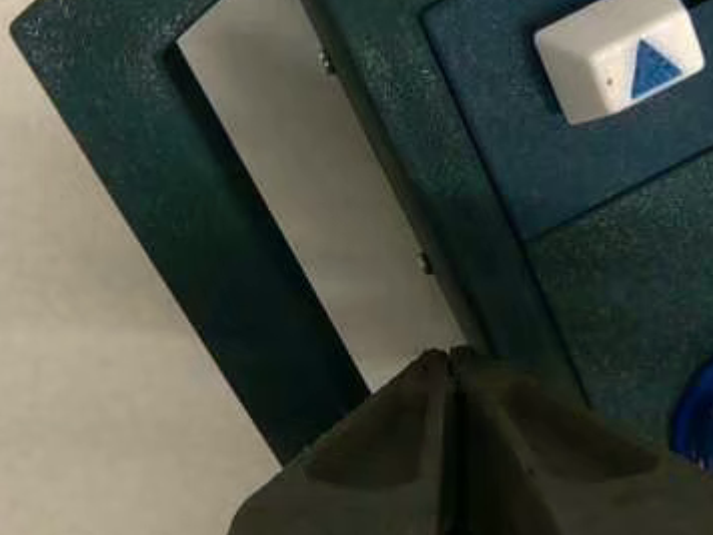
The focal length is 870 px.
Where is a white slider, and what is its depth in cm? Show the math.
Position in the image: (617, 47)
Opposite edges: (549, 85), (690, 15)
Apparent size = sqrt((690 - 549)**2 + (85 - 15)**2) = 157 px
True size ~ 1.9 cm
Depth = focal length * true size / apparent size = 870 * 1.9 / 157 = 10.5 cm
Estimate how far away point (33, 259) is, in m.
0.204
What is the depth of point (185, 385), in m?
0.221
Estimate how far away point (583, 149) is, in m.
0.124
